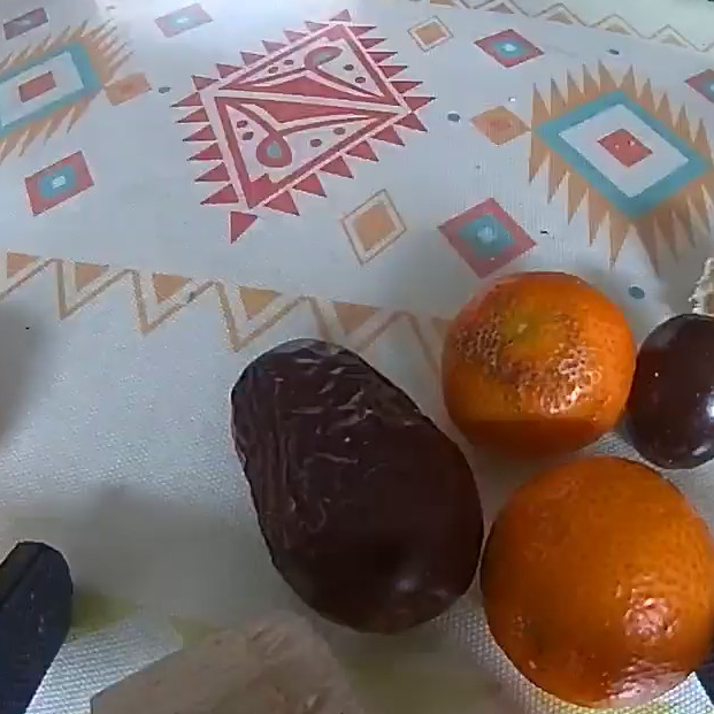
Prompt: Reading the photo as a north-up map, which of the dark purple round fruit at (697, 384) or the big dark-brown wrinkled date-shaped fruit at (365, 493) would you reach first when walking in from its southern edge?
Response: The big dark-brown wrinkled date-shaped fruit.

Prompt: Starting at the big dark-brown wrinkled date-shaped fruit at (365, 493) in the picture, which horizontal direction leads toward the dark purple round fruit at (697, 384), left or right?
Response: Right.

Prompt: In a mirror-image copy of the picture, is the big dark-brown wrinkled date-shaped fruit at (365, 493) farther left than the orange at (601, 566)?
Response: No.

